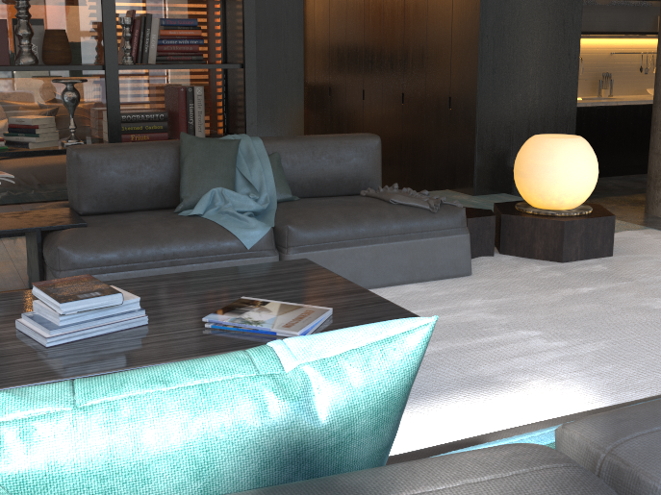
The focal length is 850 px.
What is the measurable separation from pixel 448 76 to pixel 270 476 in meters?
6.27

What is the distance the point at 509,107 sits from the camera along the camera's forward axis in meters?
6.74

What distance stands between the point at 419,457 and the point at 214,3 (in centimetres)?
505

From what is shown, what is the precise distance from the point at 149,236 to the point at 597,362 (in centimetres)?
187

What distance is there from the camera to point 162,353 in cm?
234

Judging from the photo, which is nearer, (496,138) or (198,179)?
(198,179)

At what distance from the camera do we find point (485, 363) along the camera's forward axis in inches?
124

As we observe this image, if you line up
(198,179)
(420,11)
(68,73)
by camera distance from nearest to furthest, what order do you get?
(198,179) → (68,73) → (420,11)

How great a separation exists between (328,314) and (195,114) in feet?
11.5

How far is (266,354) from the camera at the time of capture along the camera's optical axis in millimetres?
979

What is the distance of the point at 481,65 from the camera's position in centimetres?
654

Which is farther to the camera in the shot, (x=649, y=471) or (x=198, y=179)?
(x=198, y=179)

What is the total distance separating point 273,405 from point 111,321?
1699mm

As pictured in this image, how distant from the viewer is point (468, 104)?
6.70m

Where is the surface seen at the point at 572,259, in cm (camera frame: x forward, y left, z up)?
(464, -131, -7)

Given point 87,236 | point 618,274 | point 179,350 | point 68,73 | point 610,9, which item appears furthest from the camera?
point 610,9

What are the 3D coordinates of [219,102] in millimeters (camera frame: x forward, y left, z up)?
(6266, 819, 1075)

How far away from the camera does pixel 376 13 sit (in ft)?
25.6

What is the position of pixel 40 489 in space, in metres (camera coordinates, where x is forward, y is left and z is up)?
(0.85, 0.29, -0.24)

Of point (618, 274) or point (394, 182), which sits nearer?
point (618, 274)

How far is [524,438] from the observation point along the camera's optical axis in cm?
124

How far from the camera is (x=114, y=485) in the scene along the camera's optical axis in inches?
34.3

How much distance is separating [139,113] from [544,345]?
339cm
